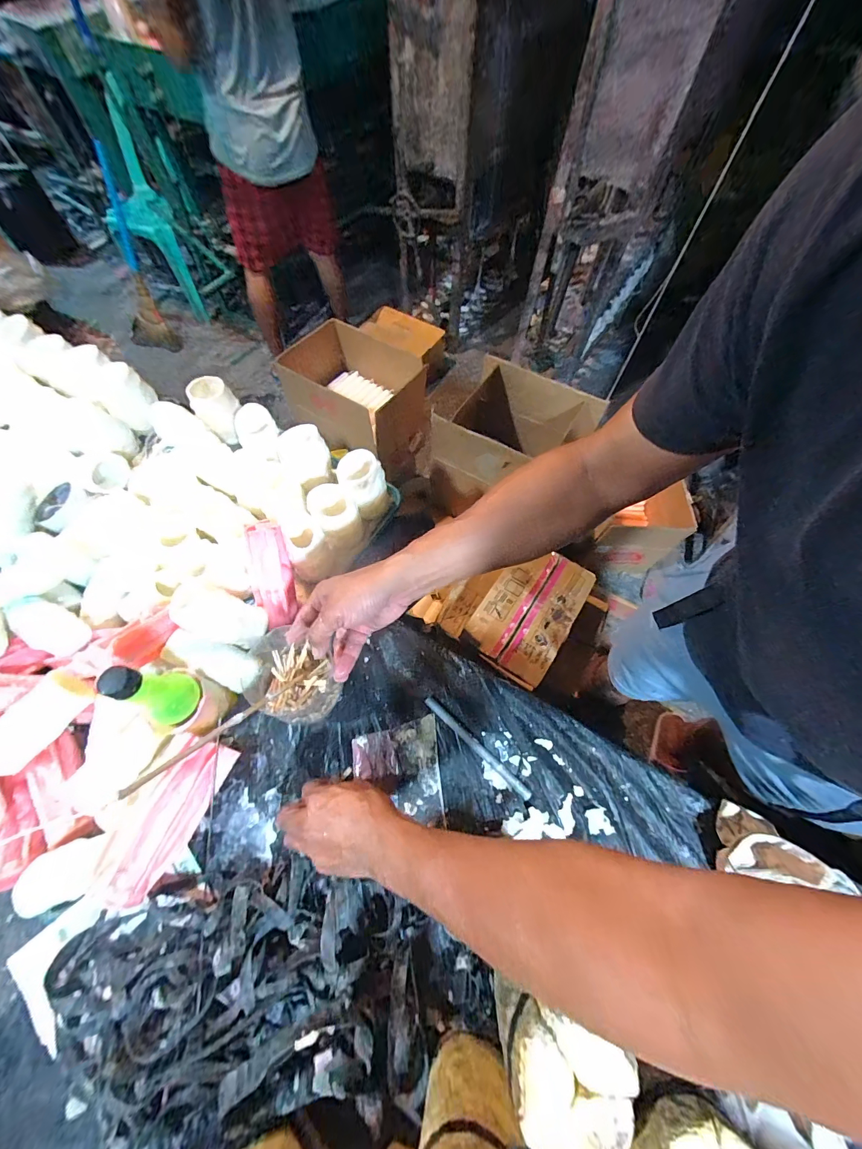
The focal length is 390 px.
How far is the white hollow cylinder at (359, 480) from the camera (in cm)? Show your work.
Edge pixels: (345, 453), (384, 513)
True span ≈ 11.4 cm
Span in pixels = √((384 − 345)² + (513 − 453)²) = 72 px
Depth = focal length × true span / span in pixels = 390 × 11.4 / 72 = 61.8 cm
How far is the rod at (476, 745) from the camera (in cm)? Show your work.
Edge pixels: (427, 698), (531, 800)
True span ≈ 18.1 cm
Span in pixels = √((531 − 427)² + (800 − 698)²) = 146 px
Depth = focal length × true span / span in pixels = 390 × 18.1 / 146 = 48.3 cm
